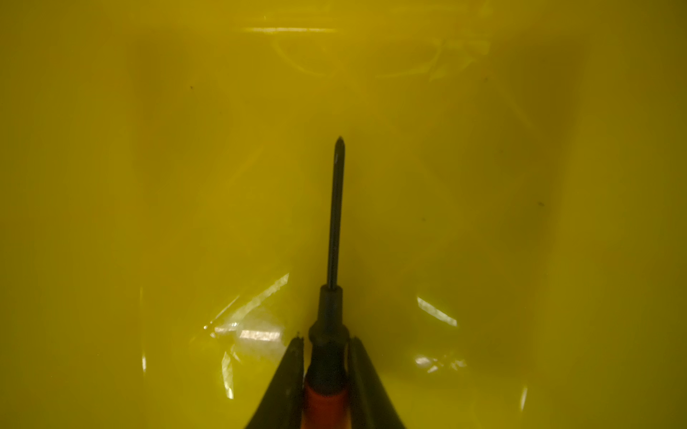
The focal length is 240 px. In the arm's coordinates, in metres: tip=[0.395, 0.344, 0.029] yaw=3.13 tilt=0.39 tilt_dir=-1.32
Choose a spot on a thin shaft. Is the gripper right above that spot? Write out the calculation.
Thin shaft: at (336, 208)
Spot straight below the gripper: (326, 351)
Offset right in the picture ≈ 0.004 m
Offset up in the picture ≈ 0.052 m
Picture right, in the arm's axes = (cos(yaw), sin(yaw)) = (cos(3.13), sin(3.13)) = (-1.000, 0.012)
Picture up, in the arm's axes = (-sin(yaw), cos(yaw)) = (-0.012, -1.000)
Move = offset right × picture right + offset up × picture up = 0.004 × (-1.000, 0.012) + 0.052 × (-0.012, -1.000) = (-0.005, -0.052) m
Target = tip + move = (0.395, 0.344) + (-0.005, -0.052) = (0.390, 0.292) m
Length of the move = √((-0.005)² + (-0.052)²) = 0.052 m
Lined up (within 0.02 m)? 0.052 ≥ 0.02, so no
